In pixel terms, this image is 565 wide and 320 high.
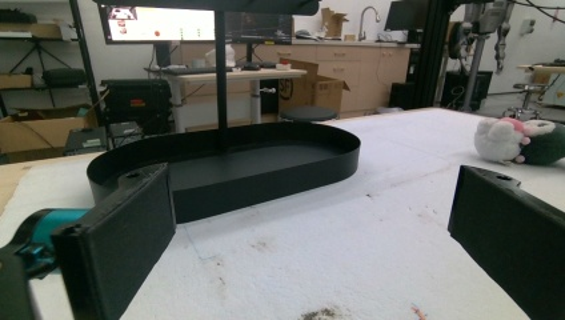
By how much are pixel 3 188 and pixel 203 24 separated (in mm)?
1569

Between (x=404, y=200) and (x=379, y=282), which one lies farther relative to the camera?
(x=404, y=200)

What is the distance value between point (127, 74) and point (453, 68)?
3744mm

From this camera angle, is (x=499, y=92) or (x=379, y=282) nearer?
(x=379, y=282)

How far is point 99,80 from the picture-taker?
2586 mm

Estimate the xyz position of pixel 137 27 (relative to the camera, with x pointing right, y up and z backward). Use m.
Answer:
(-0.731, 0.669, -1.448)

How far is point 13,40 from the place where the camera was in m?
2.310

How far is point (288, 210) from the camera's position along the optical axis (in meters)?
0.257

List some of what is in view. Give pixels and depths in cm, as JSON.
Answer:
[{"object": "tray", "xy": [267, 174], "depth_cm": 25.6}, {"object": "plush toy", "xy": [513, 142], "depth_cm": 35.3}]

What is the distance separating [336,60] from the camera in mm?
3039

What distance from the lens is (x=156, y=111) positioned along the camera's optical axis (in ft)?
8.614

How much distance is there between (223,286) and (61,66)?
3.127 m

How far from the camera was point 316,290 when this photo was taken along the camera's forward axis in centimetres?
17.3

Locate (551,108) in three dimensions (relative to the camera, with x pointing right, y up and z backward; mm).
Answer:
(3687, 705, -3948)

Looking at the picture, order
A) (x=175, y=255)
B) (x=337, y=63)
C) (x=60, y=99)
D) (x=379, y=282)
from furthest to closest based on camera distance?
1. (x=337, y=63)
2. (x=60, y=99)
3. (x=175, y=255)
4. (x=379, y=282)

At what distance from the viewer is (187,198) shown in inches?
8.91

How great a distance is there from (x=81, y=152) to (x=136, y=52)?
1.731 metres

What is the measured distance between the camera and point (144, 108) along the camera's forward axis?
2.581 meters
